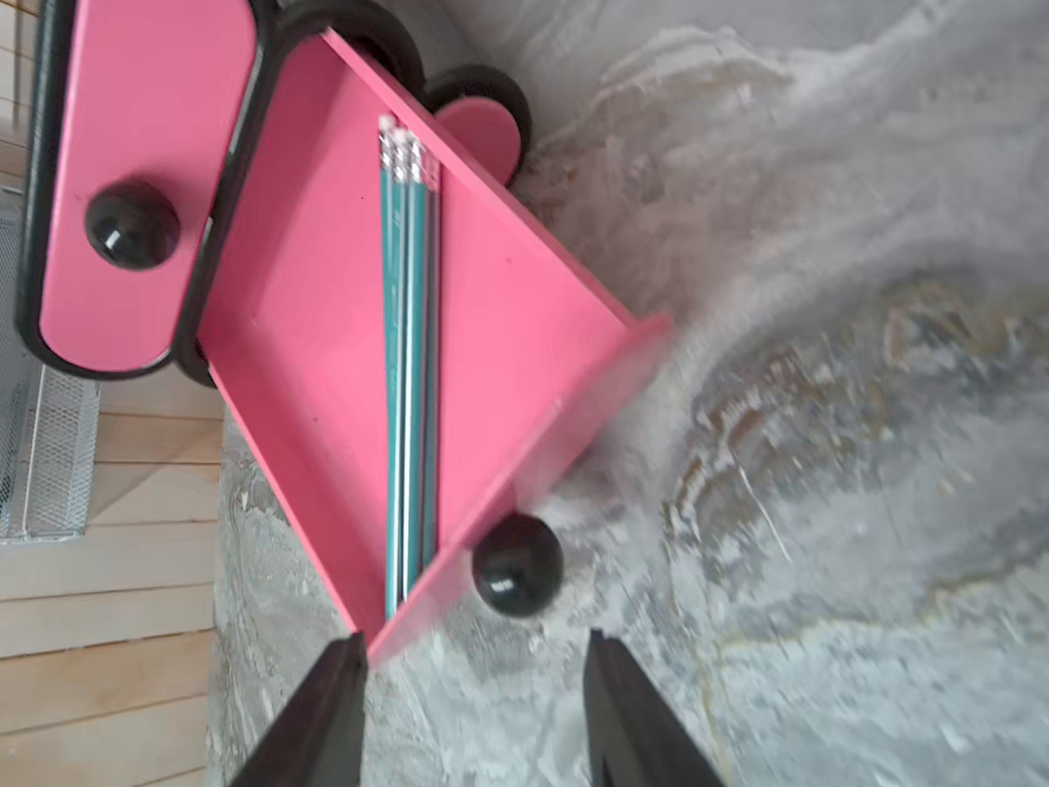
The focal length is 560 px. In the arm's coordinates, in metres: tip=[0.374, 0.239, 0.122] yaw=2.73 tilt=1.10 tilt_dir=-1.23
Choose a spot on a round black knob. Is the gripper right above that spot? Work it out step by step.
Round black knob: pixel (131, 223)
Where the gripper would land: (795, 603)
Error right in the picture ≈ -0.139 m
Error up in the picture ≈ 0.115 m
Picture right, in the arm's axes = (cos(yaw), sin(yaw)) = (cos(2.73), sin(2.73)) = (-0.916, 0.400)
Picture up, in the arm's axes = (-sin(yaw), cos(yaw)) = (-0.400, -0.916)
Move = error right * picture right + error up * picture up = -0.139 * (-0.916, 0.400) + 0.115 * (-0.400, -0.916) = (0.081, -0.161) m
New position = tip + move = (0.374, 0.239) + (0.081, -0.161) = (0.455, 0.078) m
Distance to move = sqrt(0.081^2 + (-0.161)^2) = 0.180 m
Lined up (within 0.02 m)? 0.180 >= 0.02, so no
